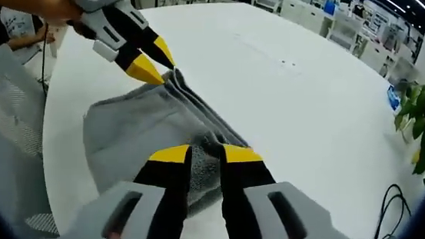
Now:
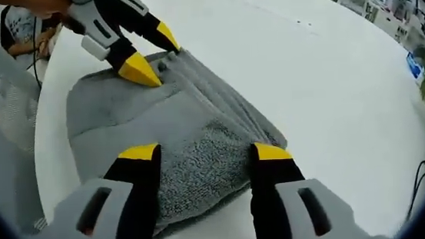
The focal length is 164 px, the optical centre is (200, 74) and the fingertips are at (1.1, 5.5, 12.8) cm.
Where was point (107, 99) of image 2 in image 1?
[118, 116]
